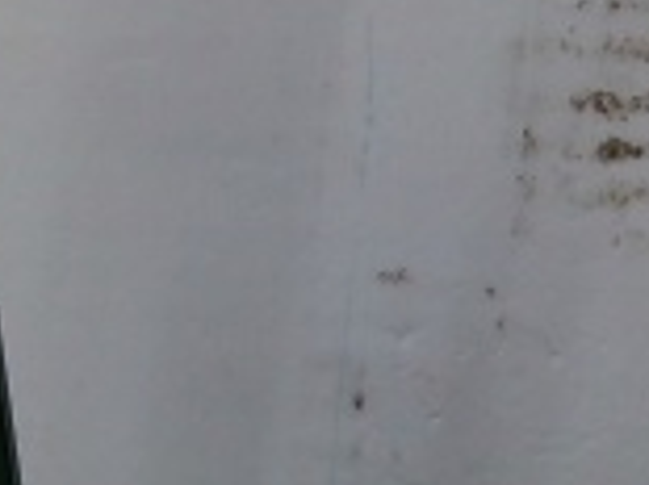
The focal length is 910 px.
Could you estimate how far pixel (236, 390) is from the camera? roughly 0.226 meters
Estimate the distance between the camera and pixel (621, 399). roughly 0.211 meters
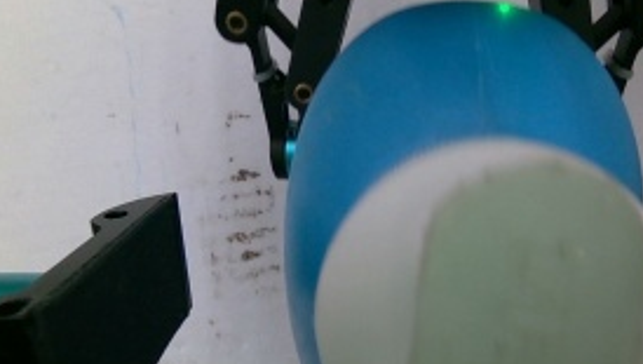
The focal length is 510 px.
Could you estimate how far pixel (57, 282) is from the camera? roughly 0.071 meters
Estimate the distance between the camera and pixel (120, 85). roughly 0.309 meters
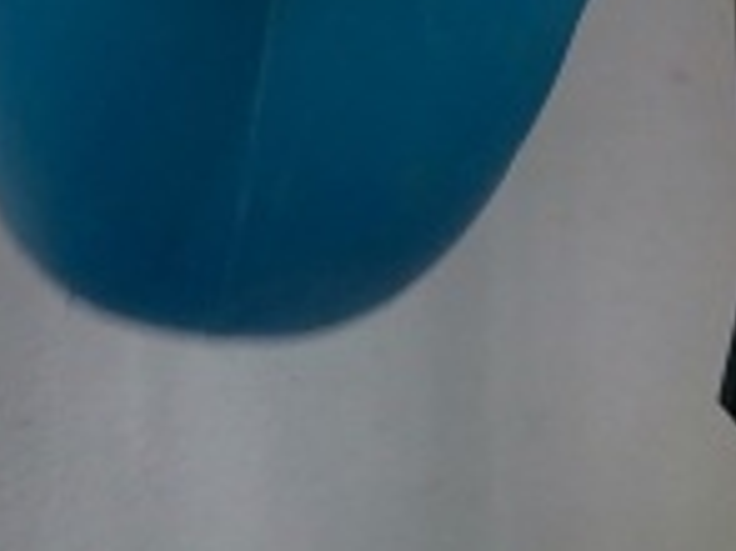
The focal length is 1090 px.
Could you estimate how far pixel (388, 343) is from the camera? roughly 0.298 meters
Estimate the distance between the camera and pixel (357, 543). roughly 0.300 meters
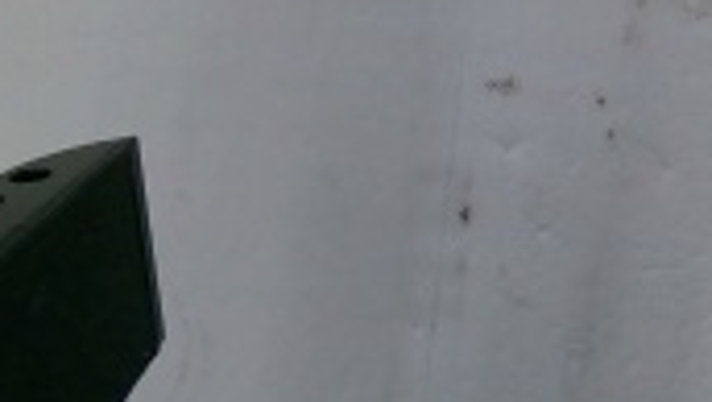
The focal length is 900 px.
Could you estimate how far pixel (300, 171) is from the camera? roughly 0.225 meters
Estimate the distance between the camera and pixel (155, 387). roughly 0.239 meters
